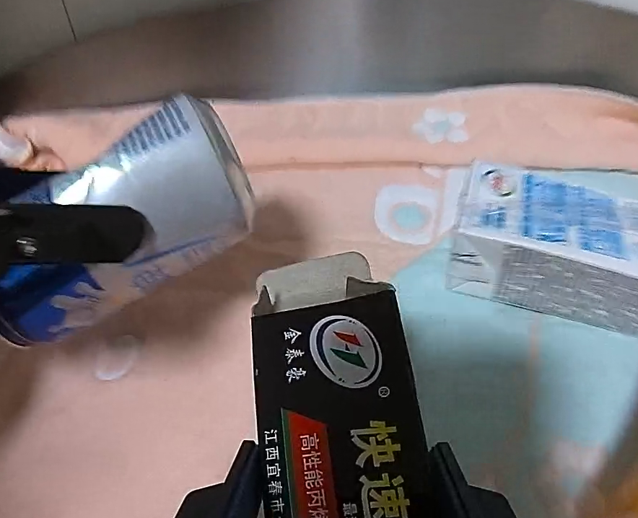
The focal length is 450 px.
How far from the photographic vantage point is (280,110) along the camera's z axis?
342mm

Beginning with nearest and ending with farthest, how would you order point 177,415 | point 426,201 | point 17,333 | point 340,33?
point 17,333 → point 177,415 → point 426,201 → point 340,33

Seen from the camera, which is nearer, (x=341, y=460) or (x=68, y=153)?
(x=341, y=460)

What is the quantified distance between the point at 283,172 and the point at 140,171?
0.557 ft

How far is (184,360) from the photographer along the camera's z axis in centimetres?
21.4

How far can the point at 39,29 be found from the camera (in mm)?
330

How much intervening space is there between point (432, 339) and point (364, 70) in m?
0.236

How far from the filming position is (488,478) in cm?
15.4

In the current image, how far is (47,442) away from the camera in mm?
187

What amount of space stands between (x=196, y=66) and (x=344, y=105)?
0.131m

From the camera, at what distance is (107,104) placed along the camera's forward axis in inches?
14.63

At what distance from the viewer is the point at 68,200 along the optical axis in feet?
0.497

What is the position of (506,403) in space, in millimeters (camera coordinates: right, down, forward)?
(83, 62, 176)

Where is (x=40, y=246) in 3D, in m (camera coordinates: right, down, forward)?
(-0.091, -0.008, 0.125)

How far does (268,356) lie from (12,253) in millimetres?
91

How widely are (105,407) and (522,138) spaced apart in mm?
323

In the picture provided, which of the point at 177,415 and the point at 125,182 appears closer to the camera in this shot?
the point at 125,182

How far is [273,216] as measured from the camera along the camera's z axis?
283 millimetres

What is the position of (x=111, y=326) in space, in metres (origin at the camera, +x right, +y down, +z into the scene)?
(-0.122, 0.035, 0.237)

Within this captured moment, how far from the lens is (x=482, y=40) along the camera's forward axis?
1.003ft

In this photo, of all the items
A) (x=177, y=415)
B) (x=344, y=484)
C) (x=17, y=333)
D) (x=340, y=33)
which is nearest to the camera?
(x=344, y=484)

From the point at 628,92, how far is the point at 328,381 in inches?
14.75

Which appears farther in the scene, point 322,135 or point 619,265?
point 322,135
